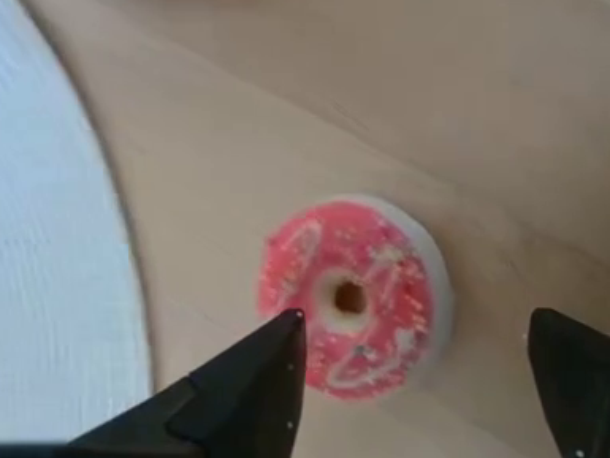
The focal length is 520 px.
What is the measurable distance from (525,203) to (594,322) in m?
0.03

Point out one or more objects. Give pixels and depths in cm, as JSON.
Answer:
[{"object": "small red-pink donut", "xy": [347, 297], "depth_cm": 12.3}]

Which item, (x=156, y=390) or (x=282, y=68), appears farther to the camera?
(x=156, y=390)

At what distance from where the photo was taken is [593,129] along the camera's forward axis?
0.10m

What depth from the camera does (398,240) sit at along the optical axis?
11.0cm

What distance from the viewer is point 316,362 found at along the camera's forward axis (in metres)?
0.12

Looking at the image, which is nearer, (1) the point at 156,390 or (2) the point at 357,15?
(2) the point at 357,15

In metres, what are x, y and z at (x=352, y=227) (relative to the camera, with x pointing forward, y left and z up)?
(0.115, -0.011, 0.000)

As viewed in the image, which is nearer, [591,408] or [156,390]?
[591,408]

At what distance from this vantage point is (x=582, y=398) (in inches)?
3.16

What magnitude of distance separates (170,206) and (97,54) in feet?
0.19

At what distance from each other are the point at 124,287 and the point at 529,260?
5.12 inches

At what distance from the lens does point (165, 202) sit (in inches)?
6.60

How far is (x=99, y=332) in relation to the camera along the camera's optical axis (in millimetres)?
187

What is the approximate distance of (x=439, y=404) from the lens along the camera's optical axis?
12.2cm

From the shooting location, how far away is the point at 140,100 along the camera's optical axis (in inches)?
6.73

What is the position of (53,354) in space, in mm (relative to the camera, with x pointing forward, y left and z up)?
(202, 92, -47)

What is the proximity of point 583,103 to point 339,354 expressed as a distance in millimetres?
77
